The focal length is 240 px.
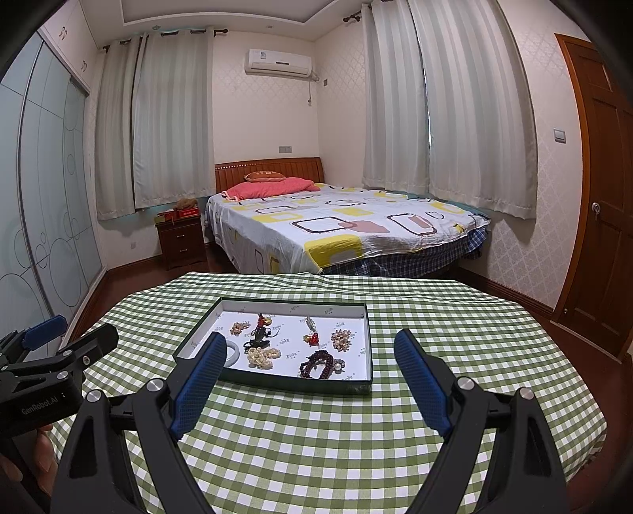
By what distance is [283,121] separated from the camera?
101.72 inches

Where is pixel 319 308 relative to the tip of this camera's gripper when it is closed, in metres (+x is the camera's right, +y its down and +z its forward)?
(0.022, 0.042, 0.381)

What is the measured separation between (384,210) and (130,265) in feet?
8.542

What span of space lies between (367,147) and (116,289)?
279.4 cm

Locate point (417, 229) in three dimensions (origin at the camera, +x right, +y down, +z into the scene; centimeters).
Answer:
(53.1, -20.3, 108.7)

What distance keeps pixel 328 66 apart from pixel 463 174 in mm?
2273

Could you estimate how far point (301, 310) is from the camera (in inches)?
20.38

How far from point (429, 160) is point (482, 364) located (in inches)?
71.42

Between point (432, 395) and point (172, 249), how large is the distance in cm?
244.6

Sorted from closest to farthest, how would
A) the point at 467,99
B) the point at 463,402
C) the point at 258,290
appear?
1. the point at 463,402
2. the point at 258,290
3. the point at 467,99

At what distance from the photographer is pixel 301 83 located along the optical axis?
2.466 metres

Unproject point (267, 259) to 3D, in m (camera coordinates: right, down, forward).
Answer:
(-0.175, -0.051, 1.023)

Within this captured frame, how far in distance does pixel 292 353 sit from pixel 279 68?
10.256 feet

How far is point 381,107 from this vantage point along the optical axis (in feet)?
5.935

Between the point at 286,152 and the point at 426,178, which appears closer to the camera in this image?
the point at 426,178

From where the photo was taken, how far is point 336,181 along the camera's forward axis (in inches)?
111.14

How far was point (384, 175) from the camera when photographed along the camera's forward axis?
6.834 feet

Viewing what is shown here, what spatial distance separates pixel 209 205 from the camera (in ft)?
7.450

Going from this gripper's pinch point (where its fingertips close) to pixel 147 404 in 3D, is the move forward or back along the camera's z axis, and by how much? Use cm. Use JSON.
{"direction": "back", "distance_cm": 6.9}

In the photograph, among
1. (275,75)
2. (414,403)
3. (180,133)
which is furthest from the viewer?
(275,75)

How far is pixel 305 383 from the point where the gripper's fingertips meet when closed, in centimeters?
22.9

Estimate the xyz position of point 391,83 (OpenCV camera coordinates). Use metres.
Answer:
(0.731, -1.657, 1.566)

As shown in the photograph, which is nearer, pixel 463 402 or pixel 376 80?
pixel 463 402

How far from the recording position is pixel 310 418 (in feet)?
0.949

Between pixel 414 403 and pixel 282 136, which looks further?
pixel 282 136

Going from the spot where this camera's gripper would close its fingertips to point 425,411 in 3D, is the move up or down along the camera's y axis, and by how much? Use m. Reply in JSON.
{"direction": "down", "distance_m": 0.019}

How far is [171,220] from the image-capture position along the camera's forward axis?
200.4cm
